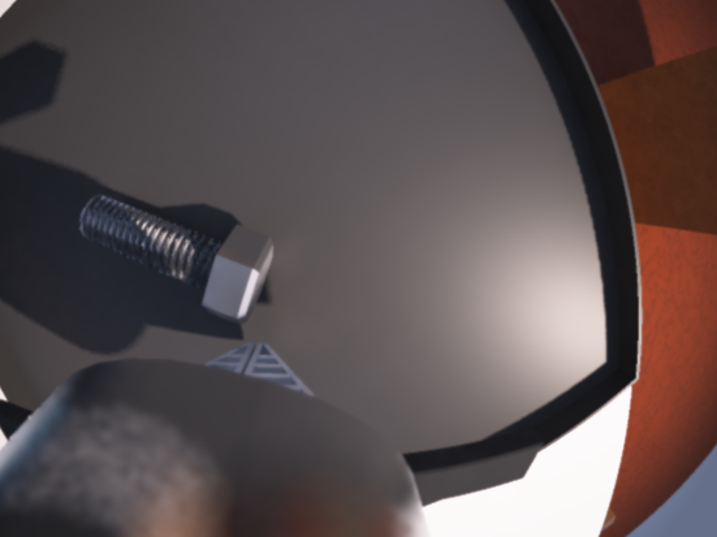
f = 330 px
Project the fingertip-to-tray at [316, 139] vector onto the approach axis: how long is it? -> Around 1.5 cm.
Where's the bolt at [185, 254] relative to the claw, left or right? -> Left.
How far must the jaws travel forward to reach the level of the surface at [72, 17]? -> Around 2.7 cm.
